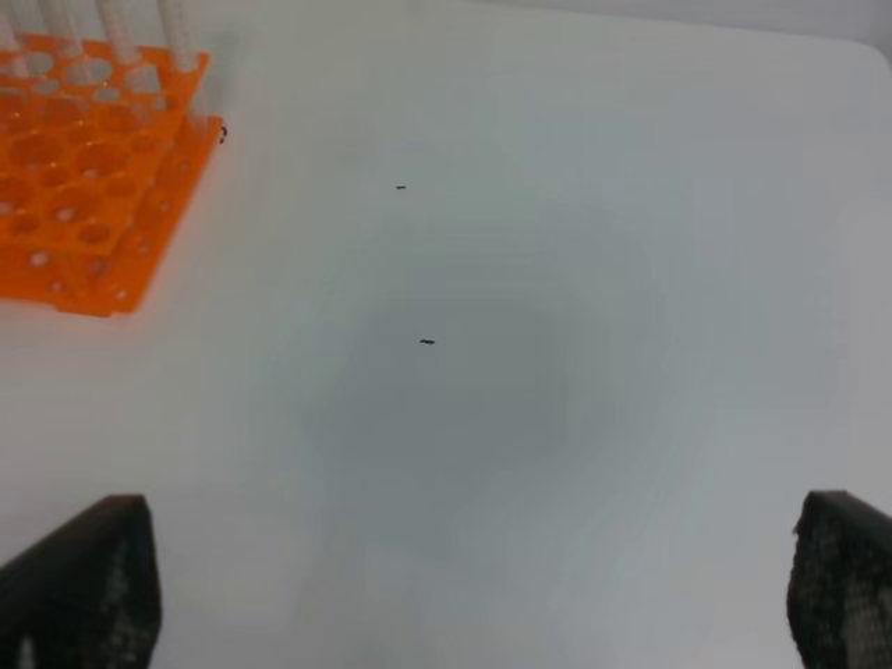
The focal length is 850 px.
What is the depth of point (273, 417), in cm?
42.5
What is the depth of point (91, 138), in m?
0.473
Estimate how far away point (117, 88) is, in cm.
48.3
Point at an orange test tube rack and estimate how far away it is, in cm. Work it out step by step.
Location: (103, 159)
Edge pixels: (111, 53), (111, 314)
Apparent span = 314 - 53 = 261 px
Real span ≈ 14.9 cm
Depth = focal length × real span / apparent span = 850 × 14.9 / 261 = 48.5 cm
